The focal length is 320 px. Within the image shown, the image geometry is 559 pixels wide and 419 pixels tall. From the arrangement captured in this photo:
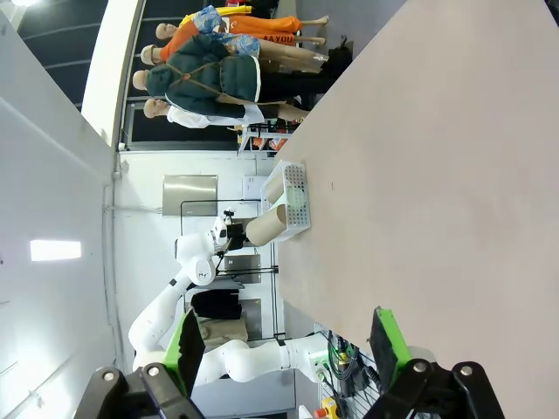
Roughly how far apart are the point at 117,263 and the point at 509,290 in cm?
454.7

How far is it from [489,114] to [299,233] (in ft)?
2.45

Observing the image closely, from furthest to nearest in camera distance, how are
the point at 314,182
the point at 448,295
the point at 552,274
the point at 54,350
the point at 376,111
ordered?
1. the point at 54,350
2. the point at 314,182
3. the point at 376,111
4. the point at 448,295
5. the point at 552,274

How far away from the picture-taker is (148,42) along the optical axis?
4090 millimetres

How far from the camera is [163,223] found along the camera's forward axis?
13.899 ft

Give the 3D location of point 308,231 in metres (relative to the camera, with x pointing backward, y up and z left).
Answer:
(-0.910, -0.031, -0.082)

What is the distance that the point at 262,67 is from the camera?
7.283 feet

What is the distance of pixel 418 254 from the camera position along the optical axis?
1.426ft

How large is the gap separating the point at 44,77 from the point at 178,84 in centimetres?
122.1

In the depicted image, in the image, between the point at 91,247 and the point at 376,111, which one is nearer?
the point at 376,111

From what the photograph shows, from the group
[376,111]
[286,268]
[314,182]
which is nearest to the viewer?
[376,111]

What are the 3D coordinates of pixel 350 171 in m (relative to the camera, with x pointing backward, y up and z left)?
(-0.641, 0.102, -0.146)

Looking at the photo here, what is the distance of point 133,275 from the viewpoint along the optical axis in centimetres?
406.6

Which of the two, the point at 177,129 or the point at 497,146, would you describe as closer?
the point at 497,146

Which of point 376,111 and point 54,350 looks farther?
point 54,350

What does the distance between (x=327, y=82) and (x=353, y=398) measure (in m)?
2.05

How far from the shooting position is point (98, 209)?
3547 millimetres

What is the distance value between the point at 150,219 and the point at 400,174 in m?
4.23

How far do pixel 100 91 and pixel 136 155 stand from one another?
1129mm

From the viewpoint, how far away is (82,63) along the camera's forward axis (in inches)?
142.65

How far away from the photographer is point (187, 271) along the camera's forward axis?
3.340 ft

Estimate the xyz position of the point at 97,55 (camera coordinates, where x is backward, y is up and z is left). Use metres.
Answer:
(-3.716, 2.469, 2.725)

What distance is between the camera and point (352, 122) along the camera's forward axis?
61.8 centimetres
